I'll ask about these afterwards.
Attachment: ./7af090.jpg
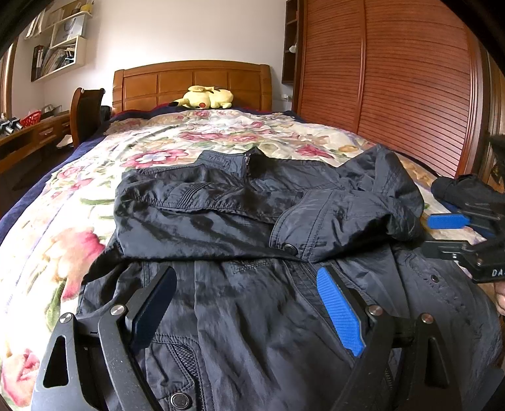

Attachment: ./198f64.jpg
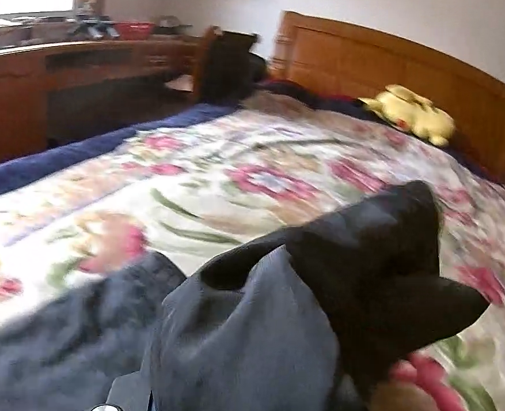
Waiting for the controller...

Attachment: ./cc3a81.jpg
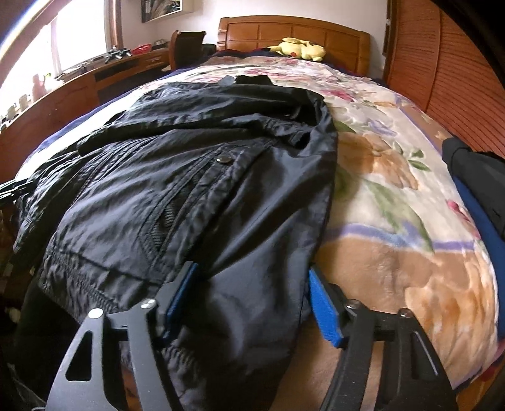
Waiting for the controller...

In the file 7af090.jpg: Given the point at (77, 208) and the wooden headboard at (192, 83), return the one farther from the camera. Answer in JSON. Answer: {"answer": "wooden headboard at (192, 83)"}
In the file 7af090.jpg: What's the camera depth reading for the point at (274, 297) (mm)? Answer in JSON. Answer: {"answer_mm": 171}
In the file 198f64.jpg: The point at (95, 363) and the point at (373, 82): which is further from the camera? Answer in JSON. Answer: {"answer": "point at (373, 82)"}
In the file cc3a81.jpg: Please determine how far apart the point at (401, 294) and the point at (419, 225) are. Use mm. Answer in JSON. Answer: {"answer_mm": 100}
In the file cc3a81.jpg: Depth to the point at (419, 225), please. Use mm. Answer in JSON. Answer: {"answer_mm": 160}
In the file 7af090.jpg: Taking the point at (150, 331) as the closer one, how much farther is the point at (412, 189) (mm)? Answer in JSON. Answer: {"answer_mm": 169}
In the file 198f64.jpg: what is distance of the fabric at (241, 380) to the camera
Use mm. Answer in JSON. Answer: {"answer_mm": 70}
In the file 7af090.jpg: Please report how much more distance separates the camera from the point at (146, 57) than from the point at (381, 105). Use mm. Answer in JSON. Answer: {"answer_mm": 402}
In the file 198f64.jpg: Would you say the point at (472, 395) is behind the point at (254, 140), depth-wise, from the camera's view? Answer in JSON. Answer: {"answer": false}
